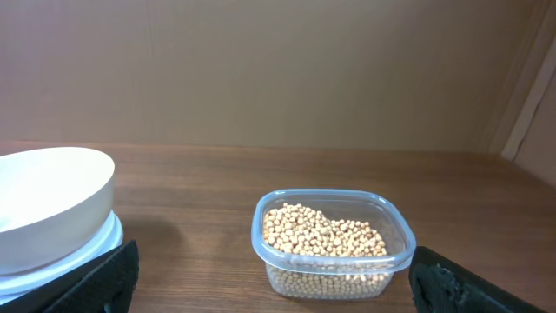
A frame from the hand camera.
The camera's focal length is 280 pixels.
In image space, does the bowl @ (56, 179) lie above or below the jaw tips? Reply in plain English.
The bowl @ (56, 179) appears above the jaw tips in the photo.
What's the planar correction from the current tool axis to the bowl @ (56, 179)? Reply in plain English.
The alignment correction needed for the bowl @ (56, 179) in the end effector's frame is 280 mm to the left and 103 mm down.
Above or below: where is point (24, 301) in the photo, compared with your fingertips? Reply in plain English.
Point (24, 301) appears below the fingertips in the photo.
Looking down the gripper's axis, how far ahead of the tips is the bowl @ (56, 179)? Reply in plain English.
The forward offset of the bowl @ (56, 179) from the gripper's fingertips along the gripper's pointing direction is 237 mm.
